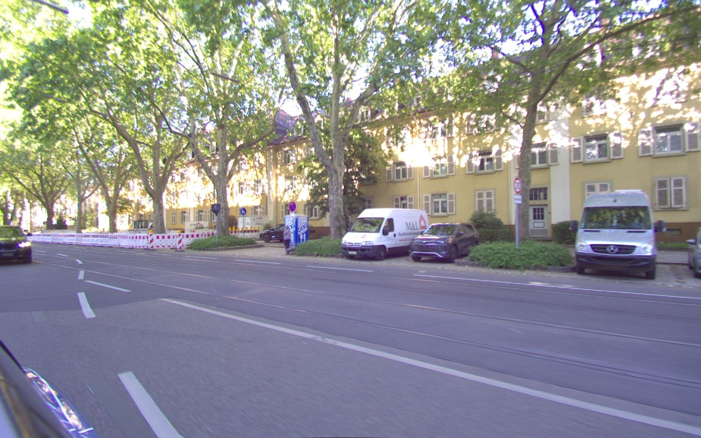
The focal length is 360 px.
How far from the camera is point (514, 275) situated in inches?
468

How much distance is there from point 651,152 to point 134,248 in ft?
113

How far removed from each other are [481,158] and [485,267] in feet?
51.5

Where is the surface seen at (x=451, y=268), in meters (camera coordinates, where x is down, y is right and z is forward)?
(1.85, 4.00, 13.69)

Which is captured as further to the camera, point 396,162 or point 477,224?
point 396,162

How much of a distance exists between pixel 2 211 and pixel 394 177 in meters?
84.0

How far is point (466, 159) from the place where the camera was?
27.2 metres

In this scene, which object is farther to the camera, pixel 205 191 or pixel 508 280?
pixel 205 191

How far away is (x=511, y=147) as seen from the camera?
25.1 metres

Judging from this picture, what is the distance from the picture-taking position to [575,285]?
940 centimetres

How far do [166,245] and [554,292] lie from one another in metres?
29.3

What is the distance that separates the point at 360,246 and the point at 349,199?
1342 centimetres

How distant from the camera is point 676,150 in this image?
20.3 meters

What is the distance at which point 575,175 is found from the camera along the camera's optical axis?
75.1 ft

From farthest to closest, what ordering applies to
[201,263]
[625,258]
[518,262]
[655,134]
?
[655,134] → [201,263] → [518,262] → [625,258]

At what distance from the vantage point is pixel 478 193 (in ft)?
87.3

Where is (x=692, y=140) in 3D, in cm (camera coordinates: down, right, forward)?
(-402, 1867, 1957)

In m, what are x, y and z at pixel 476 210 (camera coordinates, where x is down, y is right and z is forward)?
(-0.51, 9.62, 26.68)

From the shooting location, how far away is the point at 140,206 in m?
60.8

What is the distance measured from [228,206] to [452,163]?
17111 mm

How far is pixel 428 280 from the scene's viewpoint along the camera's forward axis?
1018 cm

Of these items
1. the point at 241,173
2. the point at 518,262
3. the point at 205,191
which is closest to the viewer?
the point at 518,262

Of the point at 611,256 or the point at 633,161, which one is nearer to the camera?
the point at 611,256
